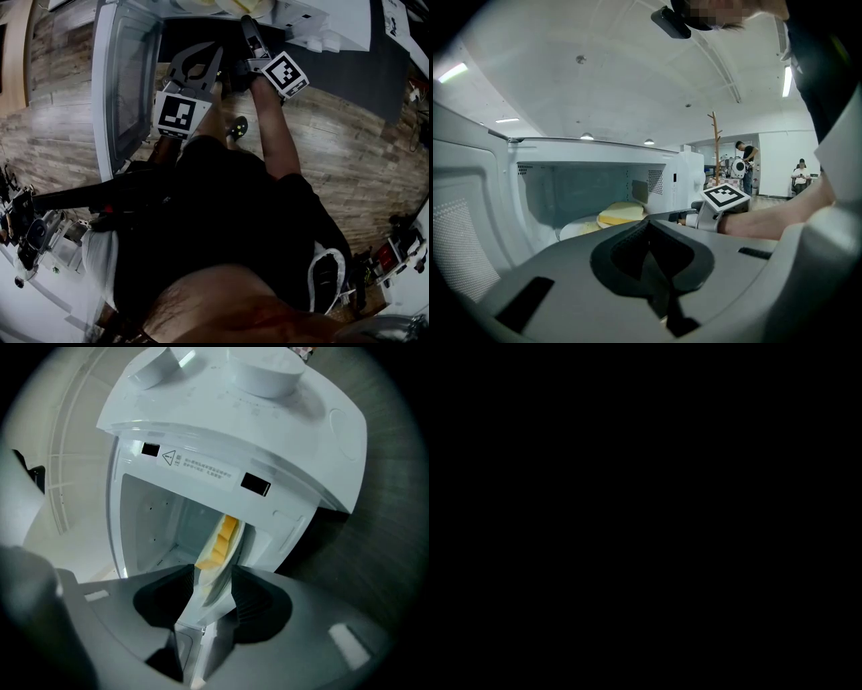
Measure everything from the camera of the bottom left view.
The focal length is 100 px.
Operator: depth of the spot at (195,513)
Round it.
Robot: About 34 cm.
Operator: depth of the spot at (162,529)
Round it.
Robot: About 31 cm.
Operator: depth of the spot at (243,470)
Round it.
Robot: About 7 cm.
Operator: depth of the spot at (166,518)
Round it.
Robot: About 32 cm.
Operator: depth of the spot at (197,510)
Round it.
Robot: About 34 cm.
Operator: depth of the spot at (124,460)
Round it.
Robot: About 8 cm.
